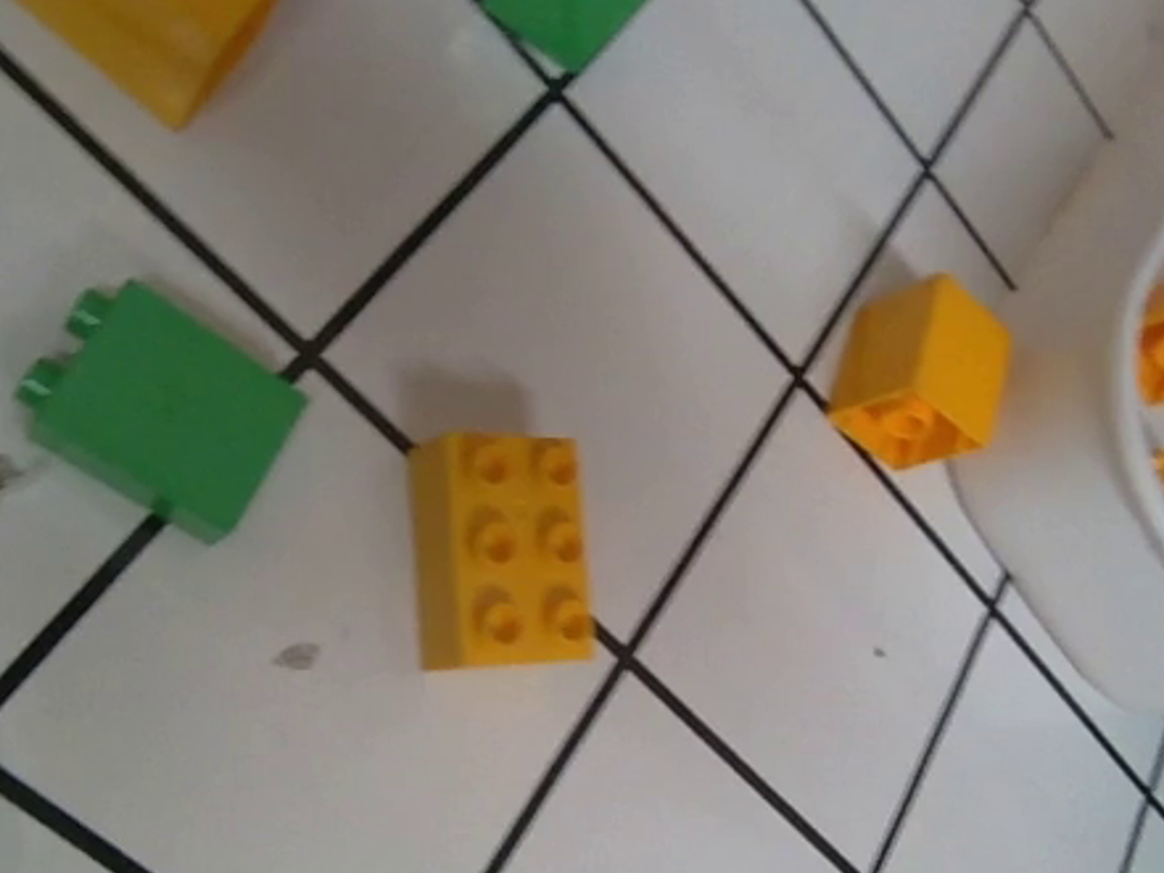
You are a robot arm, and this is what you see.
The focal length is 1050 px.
**If this image were projected onto a thin translucent screen, which side of the six-stud yellow brick at (505, 552) would the loose green brick at (167, 407) seem to be on, right or left, to someone standing beside the projector?
(A) right
(B) left**
B

**Would a robot be mistaken if it reported that the loose green brick at (167, 407) appears right of the six-stud yellow brick at (505, 552) in the camera image?
(A) no
(B) yes**
B

